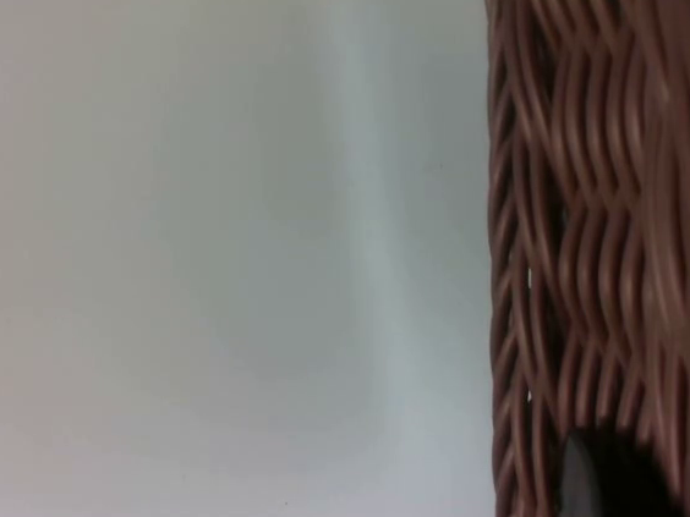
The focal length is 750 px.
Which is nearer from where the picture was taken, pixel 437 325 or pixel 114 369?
pixel 114 369

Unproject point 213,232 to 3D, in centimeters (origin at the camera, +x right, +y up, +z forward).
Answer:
(-6.7, 1.3, 38.6)

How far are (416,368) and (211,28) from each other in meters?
0.215

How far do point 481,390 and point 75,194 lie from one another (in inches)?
9.74

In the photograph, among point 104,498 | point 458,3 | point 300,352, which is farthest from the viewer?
point 458,3

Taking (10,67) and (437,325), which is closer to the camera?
(10,67)

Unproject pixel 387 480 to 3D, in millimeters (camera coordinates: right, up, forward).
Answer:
(23, -122, 411)

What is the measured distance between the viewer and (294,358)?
39.7 cm

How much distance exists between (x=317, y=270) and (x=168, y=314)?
0.271 feet

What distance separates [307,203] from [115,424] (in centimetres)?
14.9

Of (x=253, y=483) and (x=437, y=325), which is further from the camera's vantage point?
(x=437, y=325)

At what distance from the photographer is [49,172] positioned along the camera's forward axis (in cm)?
35.9

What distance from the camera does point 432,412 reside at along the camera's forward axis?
0.425 meters

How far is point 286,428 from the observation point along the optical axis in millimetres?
392

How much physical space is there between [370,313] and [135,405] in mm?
133

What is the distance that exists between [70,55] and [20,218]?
83 mm

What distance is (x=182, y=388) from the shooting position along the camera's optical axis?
0.373m

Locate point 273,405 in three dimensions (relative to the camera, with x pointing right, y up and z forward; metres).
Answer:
(-0.037, -0.077, 0.390)

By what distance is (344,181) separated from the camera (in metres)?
0.417

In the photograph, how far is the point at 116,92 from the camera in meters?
0.374

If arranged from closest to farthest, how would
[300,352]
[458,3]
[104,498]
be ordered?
1. [104,498]
2. [300,352]
3. [458,3]

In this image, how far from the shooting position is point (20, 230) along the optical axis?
0.351 m

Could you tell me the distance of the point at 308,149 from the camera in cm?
41.1
